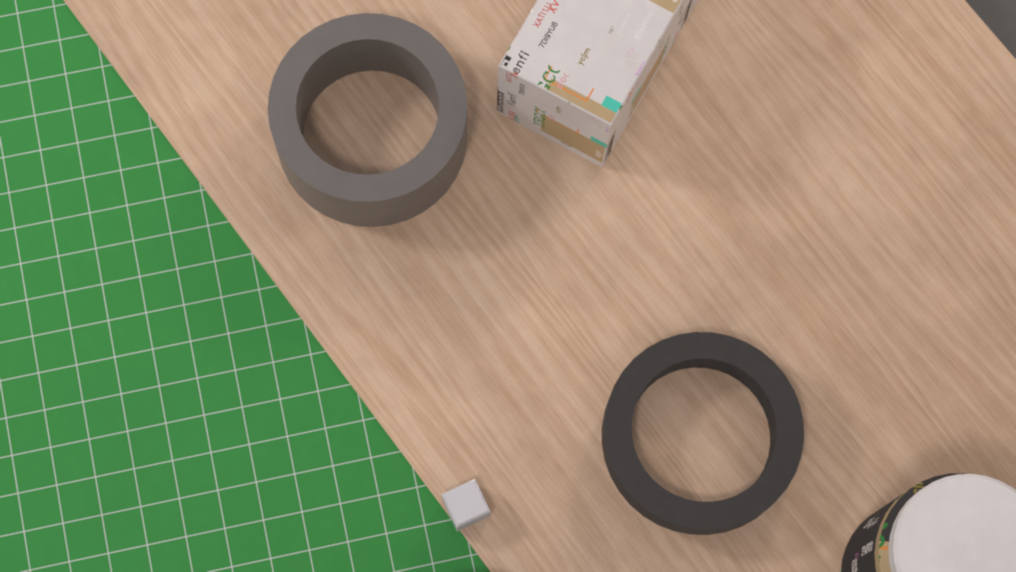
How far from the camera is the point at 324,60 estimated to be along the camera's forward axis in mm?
1054

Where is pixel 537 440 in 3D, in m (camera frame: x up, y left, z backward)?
(-0.082, -0.016, -1.044)

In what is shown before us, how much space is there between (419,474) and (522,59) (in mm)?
226

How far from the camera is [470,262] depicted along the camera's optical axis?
106.7 centimetres

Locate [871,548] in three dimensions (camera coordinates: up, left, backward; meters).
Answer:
(-0.127, -0.176, -0.945)

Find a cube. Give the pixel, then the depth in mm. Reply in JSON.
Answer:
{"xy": [466, 504], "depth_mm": 1015}

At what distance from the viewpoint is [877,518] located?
96.1 centimetres

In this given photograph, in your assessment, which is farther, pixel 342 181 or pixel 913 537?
pixel 342 181

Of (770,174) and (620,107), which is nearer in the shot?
(620,107)

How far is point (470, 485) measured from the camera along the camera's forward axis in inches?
40.07

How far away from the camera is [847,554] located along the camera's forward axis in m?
1.011

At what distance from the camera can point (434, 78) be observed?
104.2cm

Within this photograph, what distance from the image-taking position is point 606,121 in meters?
1.012

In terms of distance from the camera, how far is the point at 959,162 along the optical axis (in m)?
1.086

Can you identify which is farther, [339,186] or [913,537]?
[339,186]

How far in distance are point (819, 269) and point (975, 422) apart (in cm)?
11.7

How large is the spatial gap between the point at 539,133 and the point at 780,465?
22.7cm
